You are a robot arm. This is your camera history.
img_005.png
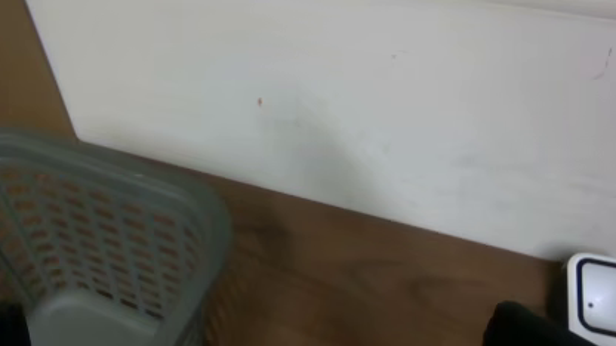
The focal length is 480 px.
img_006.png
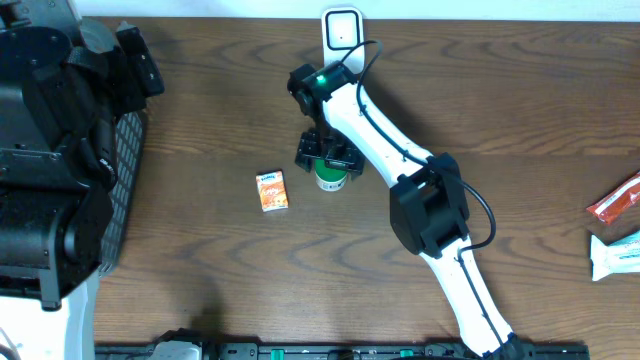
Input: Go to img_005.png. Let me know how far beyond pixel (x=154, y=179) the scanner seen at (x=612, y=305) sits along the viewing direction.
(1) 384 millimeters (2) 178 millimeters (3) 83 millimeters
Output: (2) 178 millimeters
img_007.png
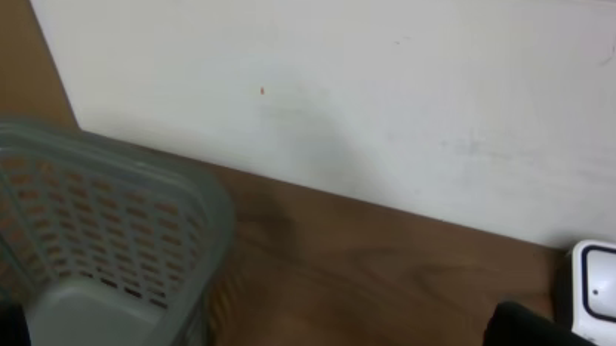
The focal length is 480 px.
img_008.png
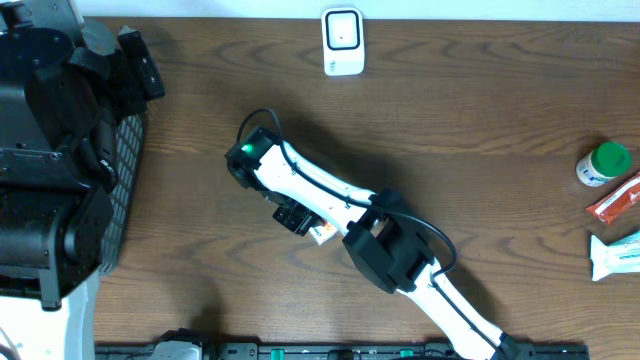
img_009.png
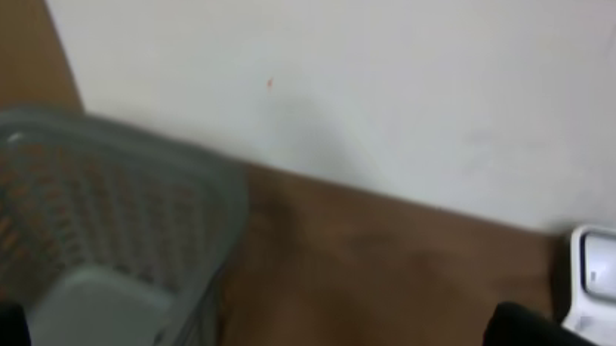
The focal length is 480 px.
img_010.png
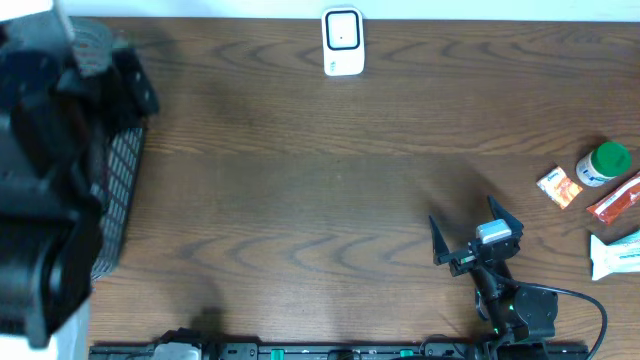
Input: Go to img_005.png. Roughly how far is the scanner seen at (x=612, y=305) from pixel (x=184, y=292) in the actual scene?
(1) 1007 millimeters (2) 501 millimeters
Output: (2) 501 millimeters
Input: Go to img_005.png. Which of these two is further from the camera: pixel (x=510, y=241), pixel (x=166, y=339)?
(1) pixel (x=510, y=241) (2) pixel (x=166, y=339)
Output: (1) pixel (x=510, y=241)
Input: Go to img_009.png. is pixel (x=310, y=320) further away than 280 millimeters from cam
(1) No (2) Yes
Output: (2) Yes
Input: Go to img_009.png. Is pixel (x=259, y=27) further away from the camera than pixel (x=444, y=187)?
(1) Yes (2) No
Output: (2) No
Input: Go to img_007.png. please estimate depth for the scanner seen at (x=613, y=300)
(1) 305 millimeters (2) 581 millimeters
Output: (2) 581 millimeters
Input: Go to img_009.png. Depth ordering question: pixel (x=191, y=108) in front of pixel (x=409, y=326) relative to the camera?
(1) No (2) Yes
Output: (1) No
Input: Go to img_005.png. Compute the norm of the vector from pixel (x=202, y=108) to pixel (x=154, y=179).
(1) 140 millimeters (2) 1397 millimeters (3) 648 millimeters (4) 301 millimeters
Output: (4) 301 millimeters
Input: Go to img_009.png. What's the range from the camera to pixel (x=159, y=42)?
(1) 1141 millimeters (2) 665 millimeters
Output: (2) 665 millimeters
